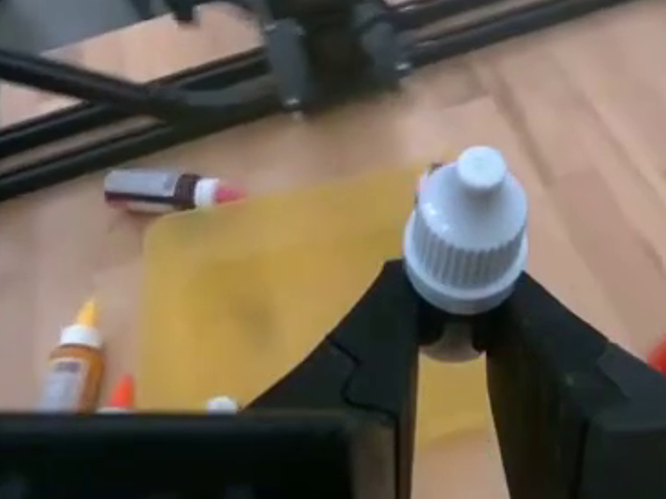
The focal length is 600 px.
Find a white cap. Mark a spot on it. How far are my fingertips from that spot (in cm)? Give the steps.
Where the fingertips would meet: pixel (453, 302), depth ≈ 10.9 cm
White cap: pixel (465, 222), depth ≈ 7.9 cm
Ahead = object depth − fingertip depth = 7.9 − 10.9 = -3.0 cm
Right of the fingertips ≈ -0.1 cm
Down from the fingertips ≈ -1.6 cm
Straight-line distance = √(ahead² + right² + down²) = √((-3.0)² + (-0.1)² + (-1.6)²) = 3.4 cm
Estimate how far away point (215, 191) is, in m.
0.494
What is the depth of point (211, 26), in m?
0.650
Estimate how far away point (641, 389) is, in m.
0.064
